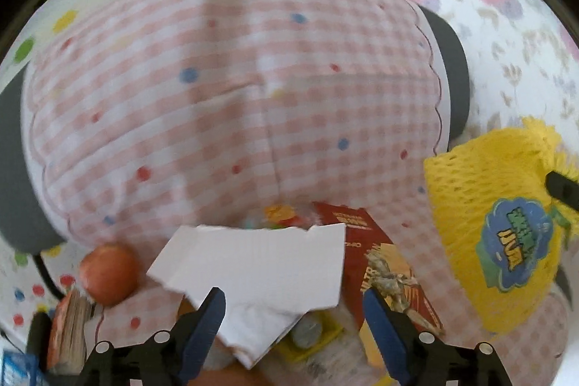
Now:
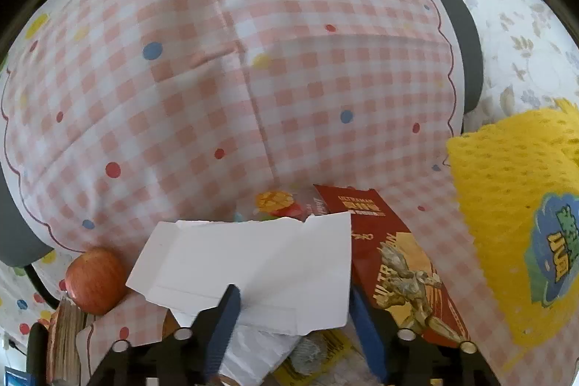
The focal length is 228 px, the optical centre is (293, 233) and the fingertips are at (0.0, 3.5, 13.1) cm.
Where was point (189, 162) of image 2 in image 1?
[211, 174]
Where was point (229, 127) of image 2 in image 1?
[246, 148]
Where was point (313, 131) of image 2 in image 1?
[315, 155]
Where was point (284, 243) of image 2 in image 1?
[288, 248]
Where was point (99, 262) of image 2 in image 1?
[113, 257]
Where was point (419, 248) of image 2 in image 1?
[401, 256]
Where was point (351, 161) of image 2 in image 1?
[345, 182]
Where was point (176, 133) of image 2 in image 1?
[203, 148]
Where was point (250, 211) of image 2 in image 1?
[259, 220]
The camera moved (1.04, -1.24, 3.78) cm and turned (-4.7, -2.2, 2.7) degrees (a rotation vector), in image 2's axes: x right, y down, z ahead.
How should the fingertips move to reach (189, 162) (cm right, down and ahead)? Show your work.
In image 1: (211, 174)
Lens distortion: too large to triangulate
Depth ≈ 16.9 cm
Right of the camera ≈ -8.7 cm
Down from the camera ≈ -5.9 cm
From the fingertips = (right, down, depth) - fingertips = (-8.7, -5.9, 16.9) - (0.0, 3.5, 13.1) = (-8.7, -9.4, 3.8) cm
Between the fingers? no
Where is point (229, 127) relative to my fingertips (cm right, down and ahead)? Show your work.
In image 1: (246, 148)
Lens distortion: too large to triangulate
Depth ≈ 17.2 cm
Right of the camera ≈ -5.4 cm
Down from the camera ≈ -8.9 cm
From the fingertips = (right, down, depth) - fingertips = (-5.4, -8.9, 17.2) - (0.0, 3.5, 13.1) = (-5.4, -12.4, 4.1) cm
Between the fingers? no
